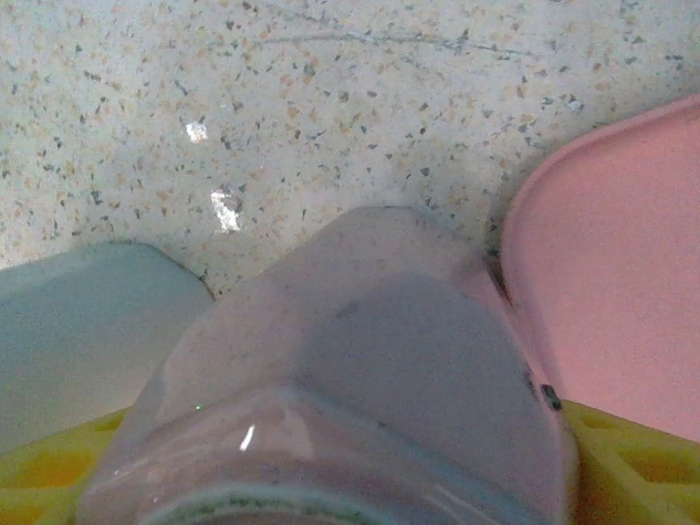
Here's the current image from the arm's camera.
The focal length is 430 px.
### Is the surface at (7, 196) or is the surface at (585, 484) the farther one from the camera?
The surface at (7, 196).

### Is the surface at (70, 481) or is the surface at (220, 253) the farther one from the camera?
The surface at (220, 253).

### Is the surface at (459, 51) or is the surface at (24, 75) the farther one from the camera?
The surface at (24, 75).

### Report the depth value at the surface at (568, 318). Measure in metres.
0.14 m.

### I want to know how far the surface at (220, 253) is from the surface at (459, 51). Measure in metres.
0.10 m.

